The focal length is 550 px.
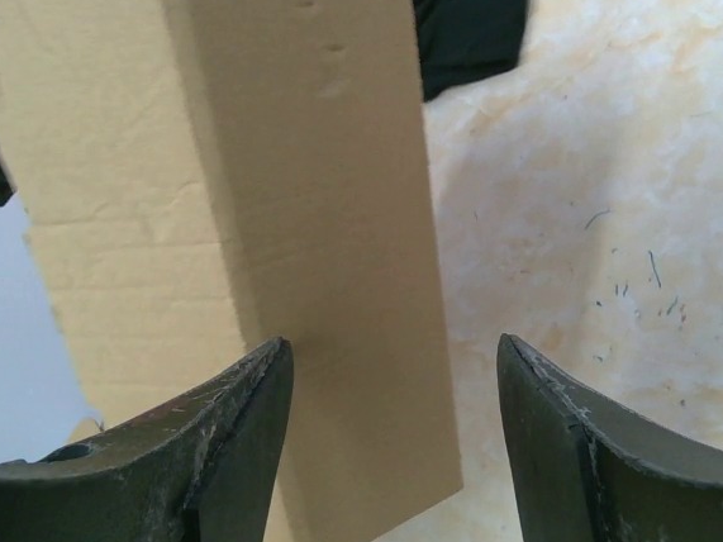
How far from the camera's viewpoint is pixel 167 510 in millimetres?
72

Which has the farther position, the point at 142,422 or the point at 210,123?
the point at 210,123

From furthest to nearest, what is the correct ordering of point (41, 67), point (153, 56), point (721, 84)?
point (721, 84)
point (41, 67)
point (153, 56)

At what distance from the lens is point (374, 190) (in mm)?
175

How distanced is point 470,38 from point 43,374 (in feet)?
2.461

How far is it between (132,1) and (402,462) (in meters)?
0.168

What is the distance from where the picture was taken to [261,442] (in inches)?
4.57

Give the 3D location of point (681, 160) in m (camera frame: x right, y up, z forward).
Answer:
(0.195, 0.067, 0.315)

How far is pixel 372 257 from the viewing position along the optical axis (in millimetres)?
180

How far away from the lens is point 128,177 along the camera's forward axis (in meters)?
0.165

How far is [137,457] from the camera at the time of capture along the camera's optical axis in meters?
0.071

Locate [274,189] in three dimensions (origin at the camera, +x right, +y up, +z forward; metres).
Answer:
(-0.025, 0.024, 0.161)

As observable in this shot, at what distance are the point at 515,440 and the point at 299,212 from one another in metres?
0.089

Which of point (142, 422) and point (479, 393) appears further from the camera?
point (479, 393)

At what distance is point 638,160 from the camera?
0.337m

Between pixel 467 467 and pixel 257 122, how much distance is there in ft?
0.951

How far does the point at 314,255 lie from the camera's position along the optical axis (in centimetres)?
17.1

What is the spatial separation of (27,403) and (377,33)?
85.9cm

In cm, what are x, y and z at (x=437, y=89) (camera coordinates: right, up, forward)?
(7.2, 17.1, 51.0)

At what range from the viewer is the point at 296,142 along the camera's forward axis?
161 millimetres

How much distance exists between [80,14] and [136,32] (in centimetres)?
2.0

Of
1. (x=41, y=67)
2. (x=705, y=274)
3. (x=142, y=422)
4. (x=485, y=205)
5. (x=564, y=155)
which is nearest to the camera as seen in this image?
(x=142, y=422)

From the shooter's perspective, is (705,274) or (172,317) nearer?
(172,317)
